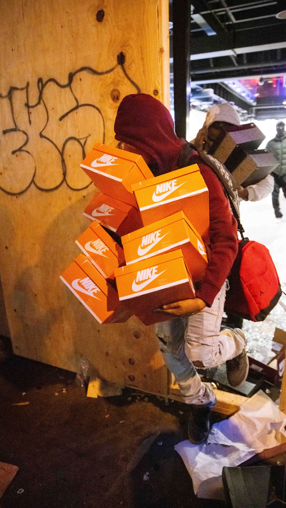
The black sneaker at pixel column 238, row 366 appears at a camera distance of 1.86 m.
The z-distance from the camera to the wooden plank on ground at pixel column 222, row 396 is 2.02 m.
In the depth comparison of the person wearing white cap at pixel column 210, row 136 and the red backpack at pixel column 248, row 260, the closer one is the red backpack.
The z-distance from the camera to the spot at pixel column 106, row 204 is 1.52 m.
The depth of the spot at pixel column 54, row 165 is 2.05 m.
The depth of the spot at pixel column 224, row 425 exceeds that of the spot at pixel column 159, row 160 by 0.44 m.
